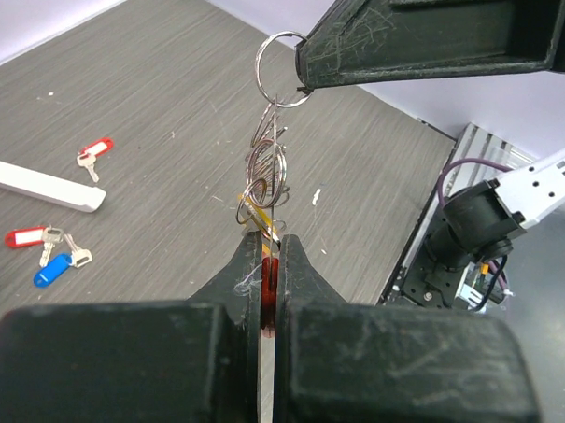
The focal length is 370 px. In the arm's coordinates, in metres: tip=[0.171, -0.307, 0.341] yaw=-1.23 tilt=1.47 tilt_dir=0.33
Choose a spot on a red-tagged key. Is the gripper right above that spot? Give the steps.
Red-tagged key: pixel (25, 236)
Going straight down, the gripper lands at: (227, 370)
Error right in the picture ~ -0.263 m
Error up in the picture ~ 0.142 m
Picture right, in the arm's axes = (cos(yaw), sin(yaw)) = (cos(-1.23), sin(-1.23)) = (0.334, -0.942)
Picture up, in the arm's axes = (-sin(yaw), cos(yaw)) = (0.942, 0.334)
Move = error right * picture right + error up * picture up = -0.263 * (0.334, -0.942) + 0.142 * (0.942, 0.334) = (0.046, 0.295) m
New position = tip + move = (0.171, -0.307) + (0.046, 0.295) = (0.217, -0.012) m
Length of the move = sqrt(0.046**2 + 0.295**2) = 0.299 m
Lined up (within 0.02 m)? 0.299 >= 0.02, so no
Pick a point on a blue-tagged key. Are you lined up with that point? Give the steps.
Blue-tagged key: pixel (61, 263)
Going straight down, the gripper lands at: (227, 370)
Error right in the picture ~ -0.212 m
Error up in the picture ~ 0.111 m
Picture right, in the arm's axes = (cos(yaw), sin(yaw)) = (cos(-1.23), sin(-1.23)) = (0.334, -0.942)
Picture up, in the arm's axes = (-sin(yaw), cos(yaw)) = (0.942, 0.334)
Move = error right * picture right + error up * picture up = -0.212 * (0.334, -0.942) + 0.111 * (0.942, 0.334) = (0.034, 0.237) m
New position = tip + move = (0.171, -0.307) + (0.034, 0.237) = (0.205, -0.070) m
Length of the move = sqrt(0.034**2 + 0.237**2) = 0.239 m
Lined up (within 0.02 m)? 0.239 >= 0.02, so no
